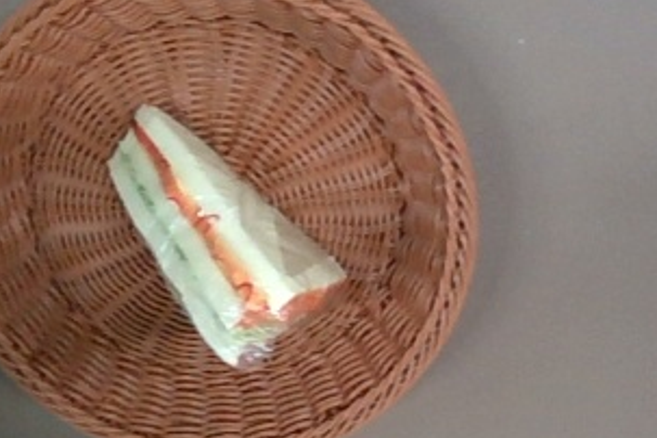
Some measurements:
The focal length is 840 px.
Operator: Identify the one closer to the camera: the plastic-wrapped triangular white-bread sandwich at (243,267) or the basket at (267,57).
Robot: the plastic-wrapped triangular white-bread sandwich
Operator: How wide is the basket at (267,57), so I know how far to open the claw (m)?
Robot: 0.290 m
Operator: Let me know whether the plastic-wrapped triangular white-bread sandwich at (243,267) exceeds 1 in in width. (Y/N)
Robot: Y
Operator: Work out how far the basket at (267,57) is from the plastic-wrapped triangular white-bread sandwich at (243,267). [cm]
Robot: 13.4 cm
